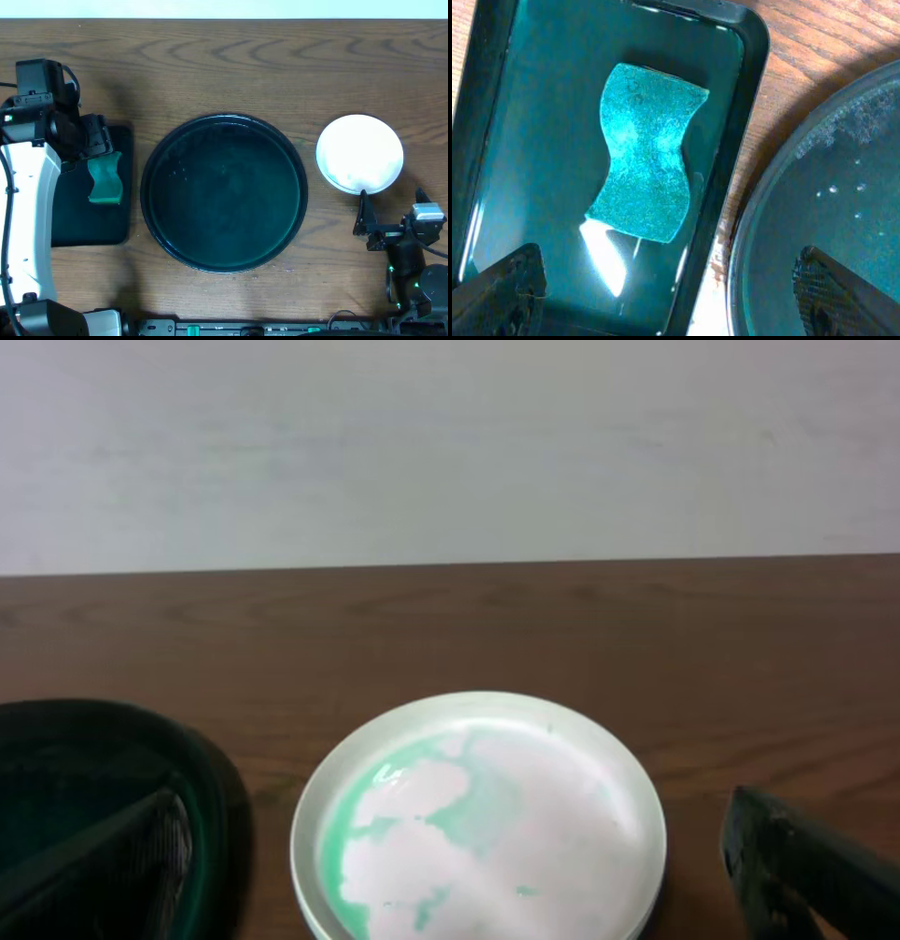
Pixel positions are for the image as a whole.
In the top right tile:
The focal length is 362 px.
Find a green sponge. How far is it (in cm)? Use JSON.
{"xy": [646, 153], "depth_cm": 26.3}
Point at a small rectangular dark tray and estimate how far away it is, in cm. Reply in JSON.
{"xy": [458, 160], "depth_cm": 25.2}
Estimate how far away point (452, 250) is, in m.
0.273
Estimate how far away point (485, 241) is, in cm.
28.5
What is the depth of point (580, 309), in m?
0.293
